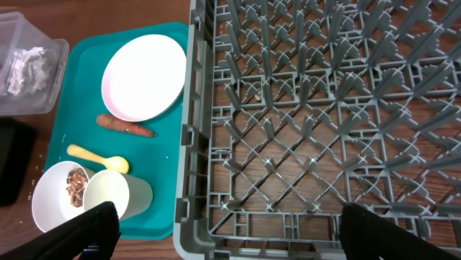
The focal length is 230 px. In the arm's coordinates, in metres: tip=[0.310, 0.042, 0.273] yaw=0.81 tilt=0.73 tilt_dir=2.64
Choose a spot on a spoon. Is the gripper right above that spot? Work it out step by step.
Spoon: at (116, 163)
Spot straight below the gripper: (268, 200)
Error right in the image ≈ -0.271 m
Error up in the image ≈ 0.058 m
Image right, in the arm's axes = (cos(yaw), sin(yaw)) = (cos(0.81), sin(0.81)) = (0.689, 0.724)
Image up, in the arm's axes = (-sin(yaw), cos(yaw)) = (-0.724, 0.689)
Move = error right × image right + error up × image up = -0.271 × (0.689, 0.724) + 0.058 × (-0.724, 0.689) = (-0.229, -0.156) m
Target = tip + move = (0.310, 0.042) + (-0.229, -0.156) = (0.081, -0.114) m
Length of the move = √((-0.229)² + (-0.156)²) = 0.277 m
Lined up (within 0.02 m)? 0.277 ≥ 0.02, so no
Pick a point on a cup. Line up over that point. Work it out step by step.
Cup: at (116, 187)
Spot straight below the gripper: (268, 200)
Error right in the image ≈ -0.212 m
Error up in the image ≈ 0.015 m
Image right, in the arm's axes = (cos(yaw), sin(yaw)) = (cos(0.81), sin(0.81)) = (0.689, 0.724)
Image up, in the arm's axes = (-sin(yaw), cos(yaw)) = (-0.724, 0.689)
Move = error right × image right + error up × image up = -0.212 × (0.689, 0.724) + 0.015 × (-0.724, 0.689) = (-0.157, -0.143) m
Target = tip + move = (0.310, 0.042) + (-0.157, -0.143) = (0.153, -0.101) m
Length of the move = √((-0.157)² + (-0.143)²) = 0.212 m
Lined up already (within 0.02 m)? 0.212 ≥ 0.02, so no
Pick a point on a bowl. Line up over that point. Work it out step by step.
Bowl: at (145, 72)
Spot straight below the gripper: (268, 200)
Error right in the image ≈ -0.241 m
Error up in the image ≈ 0.244 m
Image right, in the arm's axes = (cos(yaw), sin(yaw)) = (cos(0.81), sin(0.81)) = (0.689, 0.724)
Image up, in the arm's axes = (-sin(yaw), cos(yaw)) = (-0.724, 0.689)
Move = error right × image right + error up × image up = -0.241 × (0.689, 0.724) + 0.244 × (-0.724, 0.689) = (-0.343, -0.006) m
Target = tip + move = (0.310, 0.042) + (-0.343, -0.006) = (-0.033, 0.036) m
Length of the move = √((-0.343)² + (-0.006)²) = 0.343 m
Lined up already (within 0.02 m)? 0.343 ≥ 0.02, so no
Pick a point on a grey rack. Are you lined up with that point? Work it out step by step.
Grey rack: at (346, 62)
Spot straight below the gripper: (268, 200)
Error right in the image ≈ 0.130 m
Error up in the image ≈ 0.210 m
Image right, in the arm's axes = (cos(yaw), sin(yaw)) = (cos(0.81), sin(0.81)) = (0.689, 0.724)
Image up, in the arm's axes = (-sin(yaw), cos(yaw)) = (-0.724, 0.689)
Move = error right × image right + error up × image up = 0.130 × (0.689, 0.724) + 0.210 × (-0.724, 0.689) = (-0.062, 0.239) m
Target = tip + move = (0.310, 0.042) + (-0.062, 0.239) = (0.248, 0.281) m
Length of the move = √((-0.062)² + 0.239²) = 0.247 m
Lined up (within 0.02 m)? 0.247 ≥ 0.02, so no
